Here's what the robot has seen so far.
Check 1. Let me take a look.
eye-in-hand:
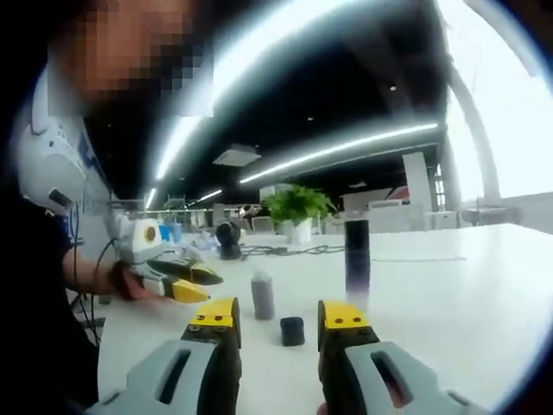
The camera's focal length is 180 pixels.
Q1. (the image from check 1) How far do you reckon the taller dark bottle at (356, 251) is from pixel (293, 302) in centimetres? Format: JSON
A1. {"estimate_cm": 13.2}

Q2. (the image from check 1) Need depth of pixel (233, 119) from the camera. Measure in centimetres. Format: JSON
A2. {"estimate_cm": 289.4}

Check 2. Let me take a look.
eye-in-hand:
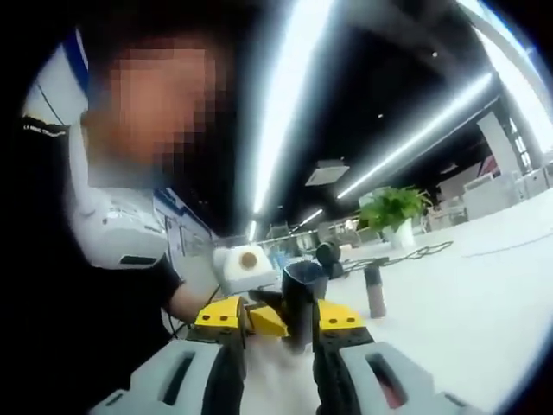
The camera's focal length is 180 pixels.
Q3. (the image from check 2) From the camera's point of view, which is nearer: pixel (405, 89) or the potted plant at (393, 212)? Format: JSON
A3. {"estimate": "potted plant at (393, 212)"}

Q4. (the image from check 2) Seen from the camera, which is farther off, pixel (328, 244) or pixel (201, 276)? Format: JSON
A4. {"estimate": "pixel (201, 276)"}

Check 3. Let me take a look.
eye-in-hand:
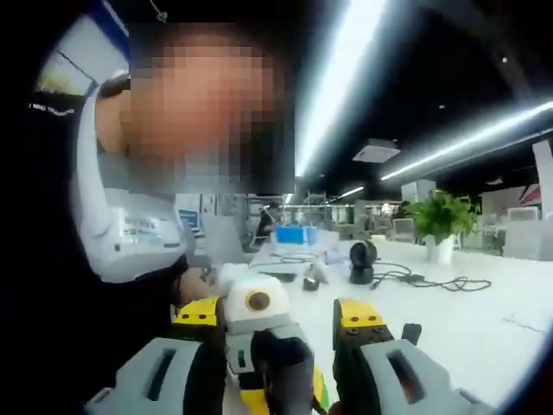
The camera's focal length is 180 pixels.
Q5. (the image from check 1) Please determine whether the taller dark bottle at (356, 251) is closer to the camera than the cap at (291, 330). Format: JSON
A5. {"estimate": false}

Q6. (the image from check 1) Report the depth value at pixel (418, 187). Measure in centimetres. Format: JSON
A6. {"estimate_cm": 413.0}

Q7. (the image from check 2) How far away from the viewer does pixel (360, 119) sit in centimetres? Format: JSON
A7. {"estimate_cm": 274.8}

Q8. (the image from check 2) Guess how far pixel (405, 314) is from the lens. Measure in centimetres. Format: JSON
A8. {"estimate_cm": 19.2}

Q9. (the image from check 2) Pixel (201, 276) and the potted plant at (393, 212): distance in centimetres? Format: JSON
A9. {"estimate_cm": 145.8}

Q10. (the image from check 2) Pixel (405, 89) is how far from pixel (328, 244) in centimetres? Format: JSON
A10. {"estimate_cm": 302.3}

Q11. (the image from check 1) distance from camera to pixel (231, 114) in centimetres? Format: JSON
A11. {"estimate_cm": 276.2}

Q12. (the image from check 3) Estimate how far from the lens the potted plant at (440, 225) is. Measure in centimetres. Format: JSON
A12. {"estimate_cm": 55.9}

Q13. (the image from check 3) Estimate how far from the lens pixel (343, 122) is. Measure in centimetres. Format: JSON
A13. {"estimate_cm": 310.1}

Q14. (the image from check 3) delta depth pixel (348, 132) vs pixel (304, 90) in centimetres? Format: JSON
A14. {"estimate_cm": 107.7}

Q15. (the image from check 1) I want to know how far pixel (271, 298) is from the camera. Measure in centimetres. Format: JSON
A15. {"estimate_cm": 21.8}

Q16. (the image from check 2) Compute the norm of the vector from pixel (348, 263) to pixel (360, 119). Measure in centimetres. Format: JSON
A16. {"estimate_cm": 287.7}

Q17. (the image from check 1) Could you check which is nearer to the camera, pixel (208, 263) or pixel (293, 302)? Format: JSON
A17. {"estimate": "pixel (293, 302)"}

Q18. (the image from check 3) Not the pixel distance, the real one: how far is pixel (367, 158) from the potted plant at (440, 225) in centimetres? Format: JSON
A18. {"estimate_cm": 421.0}

